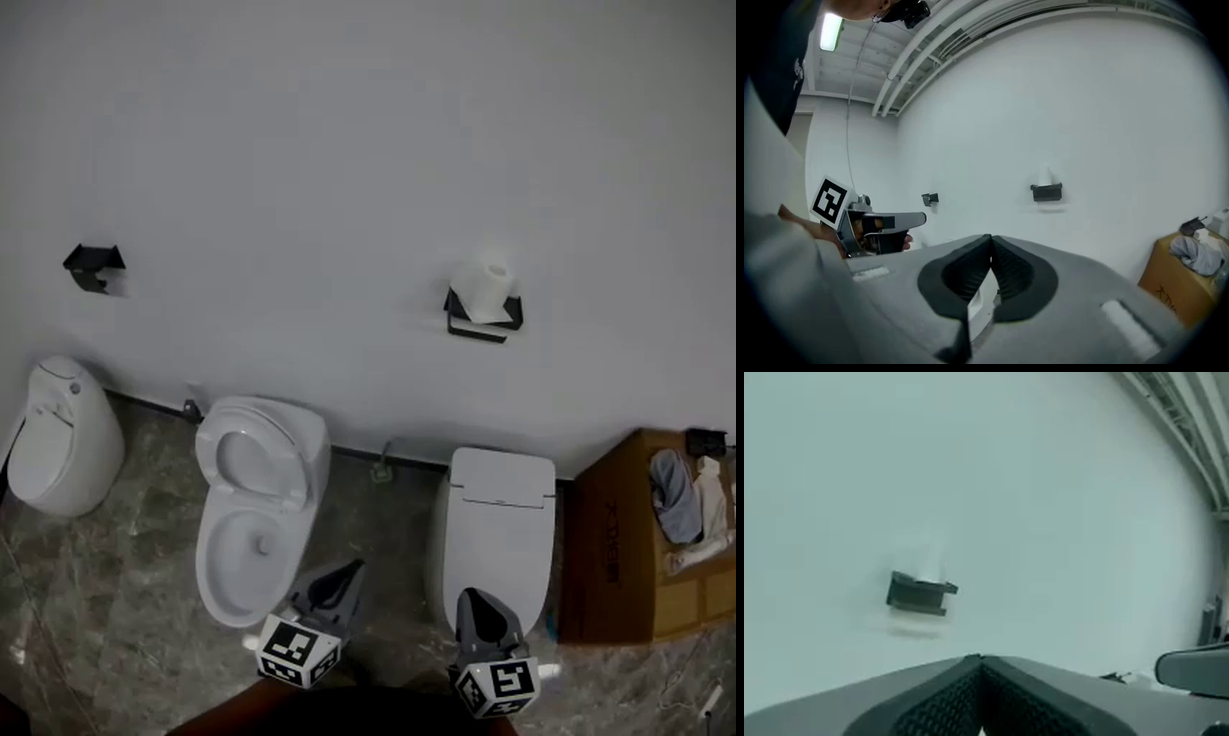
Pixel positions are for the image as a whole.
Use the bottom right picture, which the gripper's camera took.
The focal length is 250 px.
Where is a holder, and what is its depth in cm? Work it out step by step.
Position in the image: (922, 595)
Edge pixels: (889, 588), (946, 601)
Size in pixels = √((946 − 889)² + (601 − 588)²) = 58 px
Actual size ≈ 17.5 cm
Depth = focal length × actual size / size in pixels = 250 × 17.5 / 58 = 75.4 cm
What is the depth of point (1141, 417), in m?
1.512
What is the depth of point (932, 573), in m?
0.731
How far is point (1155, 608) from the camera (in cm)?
166.9
